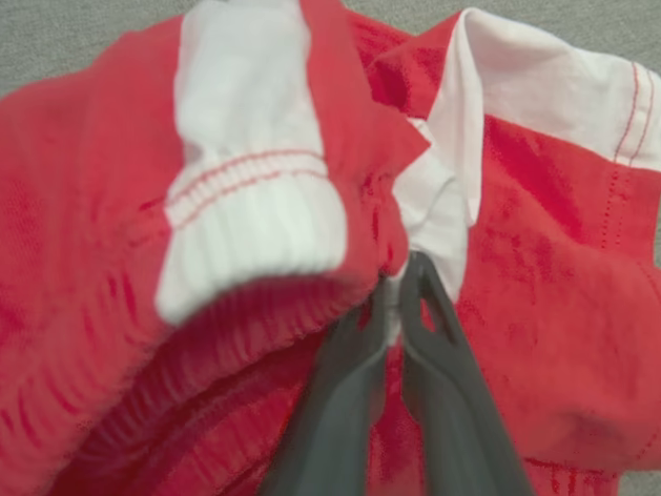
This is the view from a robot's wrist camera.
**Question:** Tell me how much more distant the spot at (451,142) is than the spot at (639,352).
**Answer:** 31 millimeters

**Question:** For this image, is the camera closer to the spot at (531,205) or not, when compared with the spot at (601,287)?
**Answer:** No

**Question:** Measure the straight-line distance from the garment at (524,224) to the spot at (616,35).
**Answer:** 126 millimeters

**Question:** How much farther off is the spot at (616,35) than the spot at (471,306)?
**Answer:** 73 millimeters

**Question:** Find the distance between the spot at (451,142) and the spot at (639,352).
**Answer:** 77 millimeters

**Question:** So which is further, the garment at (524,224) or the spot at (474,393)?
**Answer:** The garment at (524,224)

